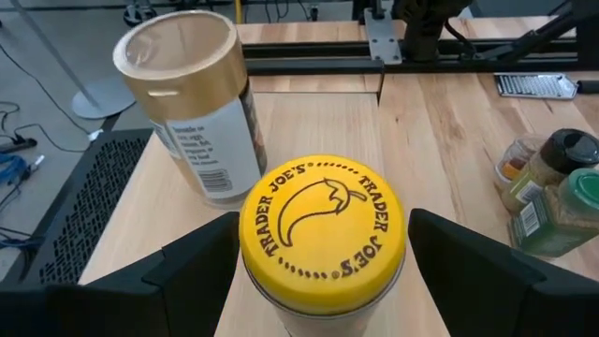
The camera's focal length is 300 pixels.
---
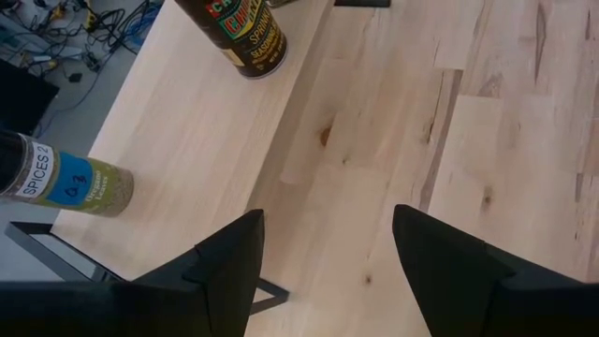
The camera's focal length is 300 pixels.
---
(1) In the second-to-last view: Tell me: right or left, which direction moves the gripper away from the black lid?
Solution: Left.
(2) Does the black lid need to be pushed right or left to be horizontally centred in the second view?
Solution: Right.
